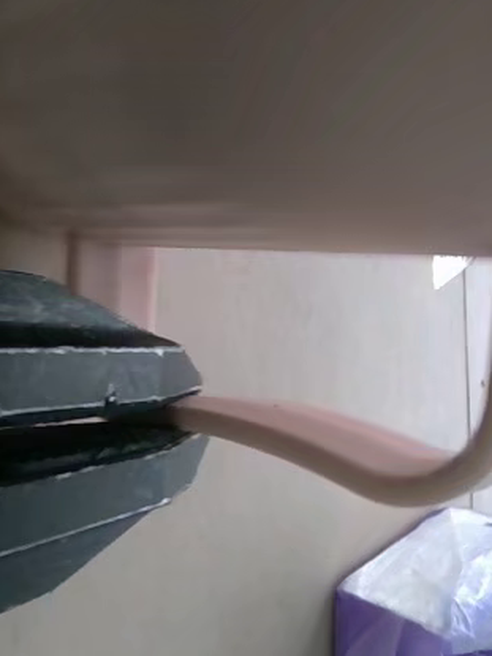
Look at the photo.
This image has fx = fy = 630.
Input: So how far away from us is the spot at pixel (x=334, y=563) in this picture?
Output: 22.6 centimeters.
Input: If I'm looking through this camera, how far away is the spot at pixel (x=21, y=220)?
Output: 10.8 centimeters.
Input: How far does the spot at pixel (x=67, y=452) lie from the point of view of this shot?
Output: 6.8 centimeters.
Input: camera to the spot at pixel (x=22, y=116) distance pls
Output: 8.2 centimeters.
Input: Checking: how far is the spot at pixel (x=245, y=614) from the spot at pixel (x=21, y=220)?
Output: 13.5 centimeters.
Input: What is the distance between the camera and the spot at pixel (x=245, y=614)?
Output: 18.4 centimeters.
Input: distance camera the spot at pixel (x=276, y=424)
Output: 7.9 centimeters.
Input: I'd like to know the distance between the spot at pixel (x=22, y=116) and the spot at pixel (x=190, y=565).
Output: 12.0 centimeters.
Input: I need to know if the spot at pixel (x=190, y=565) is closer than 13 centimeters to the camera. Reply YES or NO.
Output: NO.
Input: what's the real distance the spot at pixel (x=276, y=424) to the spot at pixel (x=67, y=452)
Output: 2.6 centimeters.
